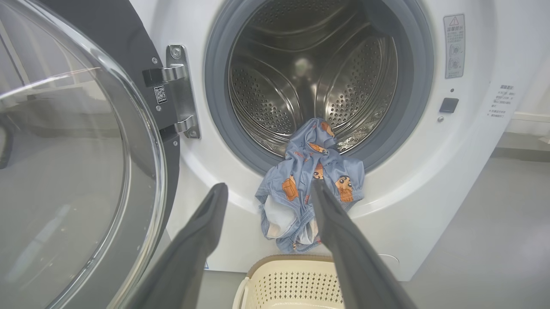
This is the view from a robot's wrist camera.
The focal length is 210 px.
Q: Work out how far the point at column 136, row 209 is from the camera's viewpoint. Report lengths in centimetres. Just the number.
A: 22
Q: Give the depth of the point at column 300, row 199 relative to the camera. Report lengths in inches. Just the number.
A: 15
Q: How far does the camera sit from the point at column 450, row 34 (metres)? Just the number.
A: 0.26
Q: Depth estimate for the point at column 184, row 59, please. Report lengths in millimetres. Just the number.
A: 292
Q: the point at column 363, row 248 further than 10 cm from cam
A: no
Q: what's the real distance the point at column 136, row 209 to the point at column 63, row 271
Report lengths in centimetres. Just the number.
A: 9
